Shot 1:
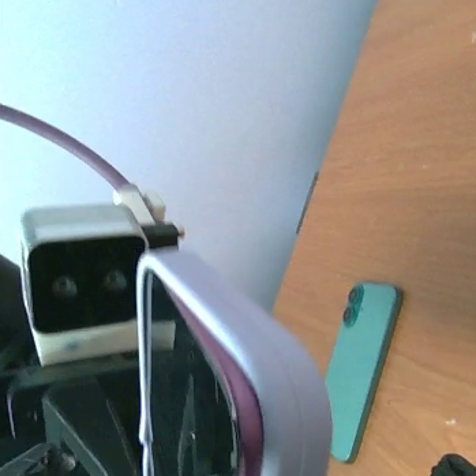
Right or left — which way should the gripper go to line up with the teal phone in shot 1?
Right.

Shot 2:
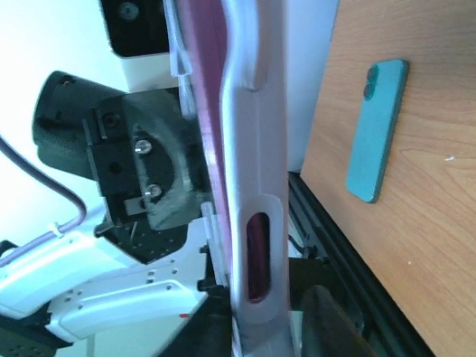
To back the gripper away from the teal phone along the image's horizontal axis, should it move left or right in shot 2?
Left.

